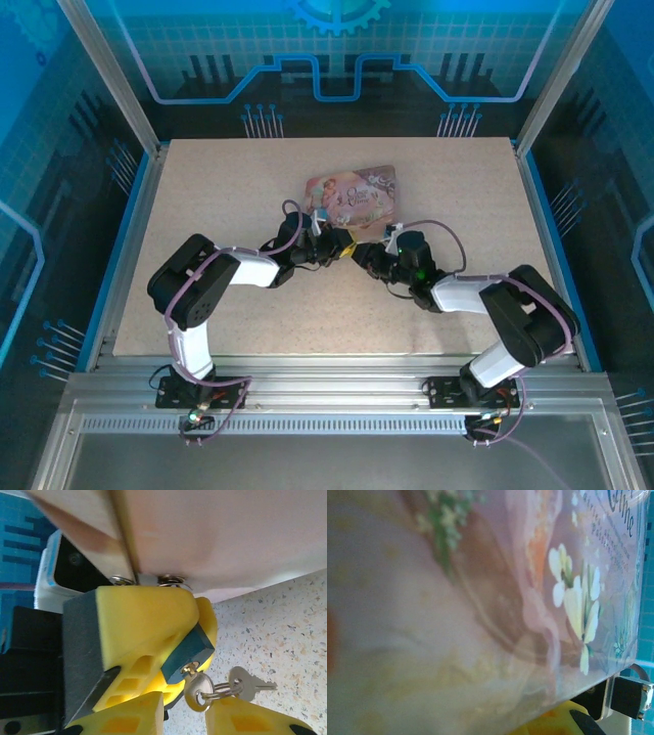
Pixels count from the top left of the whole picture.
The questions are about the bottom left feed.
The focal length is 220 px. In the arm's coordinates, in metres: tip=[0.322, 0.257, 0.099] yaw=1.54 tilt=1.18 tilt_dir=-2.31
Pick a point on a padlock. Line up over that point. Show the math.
Padlock: at (188, 647)
Where the gripper would land: (312, 688)
Error right in the image ≈ 0.013 m, after correcting for the viewing angle (in raw pixels, the point is left of the landing spot)
Error up in the image ≈ 0.021 m
Image right, in the arm's axes = (cos(yaw), sin(yaw)) = (cos(1.54), sin(1.54)) = (0.031, 1.000)
Image up, in the arm's axes = (-sin(yaw), cos(yaw)) = (-1.000, 0.031)
Move = error right × image right + error up × image up = 0.013 × (0.031, 1.000) + 0.021 × (-1.000, 0.031) = (-0.021, 0.014) m
Target = tip + move = (0.322, 0.257) + (-0.021, 0.014) = (0.301, 0.271) m
Distance to move = √((-0.021)² + 0.014²) = 0.025 m
Lined up to begin with (within 0.02 m)? 0.025 ≥ 0.02, so no
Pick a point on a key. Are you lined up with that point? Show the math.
Key: at (196, 689)
Where the gripper would land: (312, 688)
Error right in the image ≈ 0.011 m, after correcting for the viewing angle (in raw pixels, the point is left of the landing spot)
Error up in the image ≈ 0.005 m
Image right, in the arm's axes = (cos(yaw), sin(yaw)) = (cos(1.54), sin(1.54)) = (0.031, 1.000)
Image up, in the arm's axes = (-sin(yaw), cos(yaw)) = (-1.000, 0.031)
Move = error right × image right + error up × image up = 0.011 × (0.031, 1.000) + 0.005 × (-1.000, 0.031) = (-0.005, 0.011) m
Target = tip + move = (0.322, 0.257) + (-0.005, 0.011) = (0.317, 0.268) m
Distance to move = √((-0.005)² + 0.011²) = 0.012 m
Lined up (within 0.02 m)? 0.012 < 0.02, so yes
